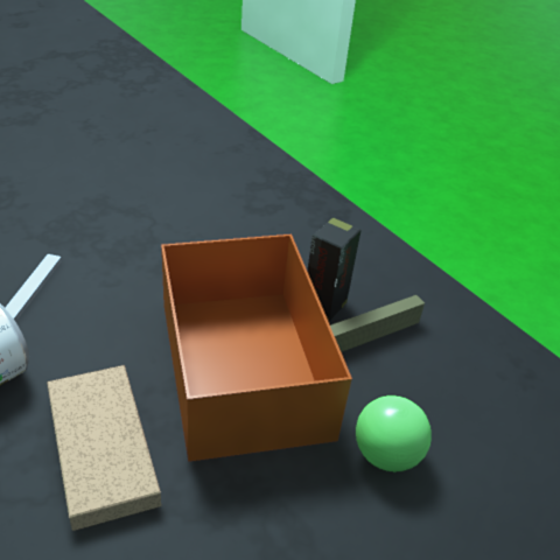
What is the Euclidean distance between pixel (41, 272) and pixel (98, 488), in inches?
8
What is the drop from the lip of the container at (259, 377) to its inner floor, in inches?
2
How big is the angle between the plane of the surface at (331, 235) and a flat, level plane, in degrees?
1
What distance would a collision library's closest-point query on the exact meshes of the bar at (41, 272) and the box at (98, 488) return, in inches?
3
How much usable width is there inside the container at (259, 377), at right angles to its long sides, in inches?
4
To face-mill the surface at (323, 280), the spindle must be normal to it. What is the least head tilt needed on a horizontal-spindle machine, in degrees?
0
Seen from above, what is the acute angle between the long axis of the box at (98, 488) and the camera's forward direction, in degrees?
26
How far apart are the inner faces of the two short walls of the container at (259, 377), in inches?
5
